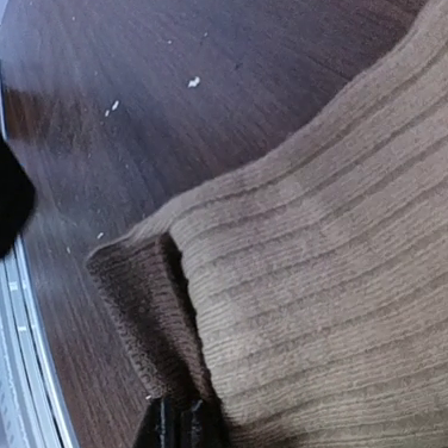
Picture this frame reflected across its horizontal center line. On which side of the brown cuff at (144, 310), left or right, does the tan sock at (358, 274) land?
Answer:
right
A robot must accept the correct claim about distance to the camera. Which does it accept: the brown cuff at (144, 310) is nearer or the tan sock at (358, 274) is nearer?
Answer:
the tan sock is nearer
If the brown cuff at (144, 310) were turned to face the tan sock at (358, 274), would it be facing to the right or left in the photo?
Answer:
right
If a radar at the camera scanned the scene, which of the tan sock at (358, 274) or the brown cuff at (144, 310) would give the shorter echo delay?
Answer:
the tan sock
